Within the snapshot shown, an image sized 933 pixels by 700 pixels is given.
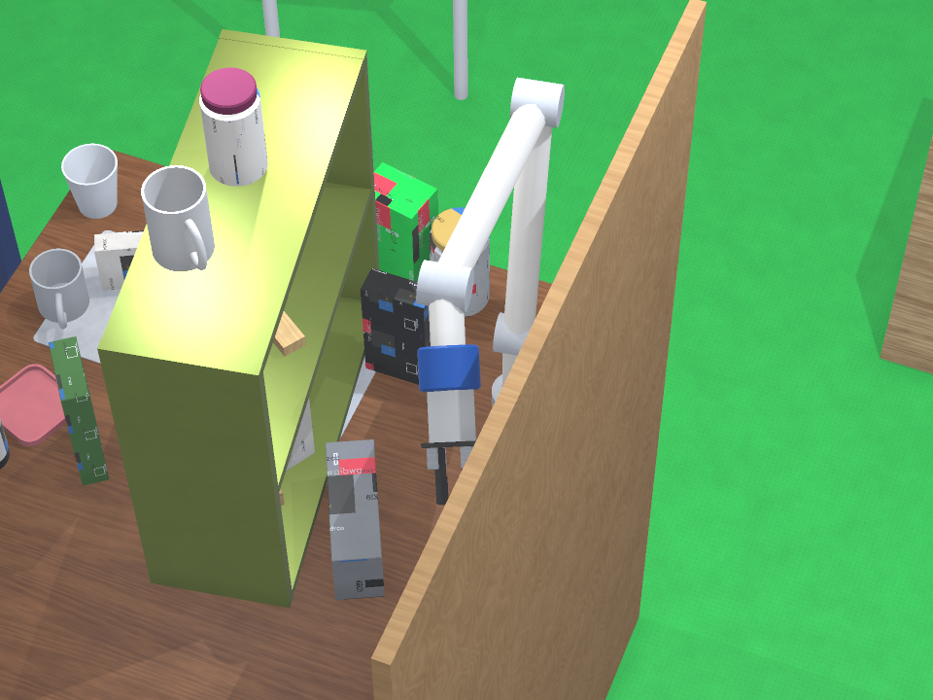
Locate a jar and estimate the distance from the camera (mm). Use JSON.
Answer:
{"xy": [233, 126], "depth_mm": 2500}

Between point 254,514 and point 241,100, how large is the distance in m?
0.506

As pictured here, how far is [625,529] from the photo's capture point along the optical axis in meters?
3.296

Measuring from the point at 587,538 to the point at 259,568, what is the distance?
1.573 feet

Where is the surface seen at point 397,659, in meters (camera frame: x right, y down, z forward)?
(-0.066, 0.295, 2.106)

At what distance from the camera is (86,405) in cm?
279.9

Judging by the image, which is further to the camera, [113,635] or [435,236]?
[435,236]

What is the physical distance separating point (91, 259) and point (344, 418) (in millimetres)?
471

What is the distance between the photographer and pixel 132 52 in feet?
15.051

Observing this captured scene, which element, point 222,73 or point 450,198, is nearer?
point 222,73

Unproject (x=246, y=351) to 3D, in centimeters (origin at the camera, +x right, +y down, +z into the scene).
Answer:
(-24.3, 0.2, 244.0)

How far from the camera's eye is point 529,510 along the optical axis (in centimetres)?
252.0

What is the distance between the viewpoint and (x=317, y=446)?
294.6cm

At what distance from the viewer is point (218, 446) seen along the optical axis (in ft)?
8.365

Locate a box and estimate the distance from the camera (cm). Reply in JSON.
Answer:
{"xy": [115, 257], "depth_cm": 307.5}

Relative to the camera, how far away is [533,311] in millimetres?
2846

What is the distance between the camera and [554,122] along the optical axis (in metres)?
2.653

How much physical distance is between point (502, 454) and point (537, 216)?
540 mm

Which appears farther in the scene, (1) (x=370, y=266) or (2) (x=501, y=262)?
(2) (x=501, y=262)
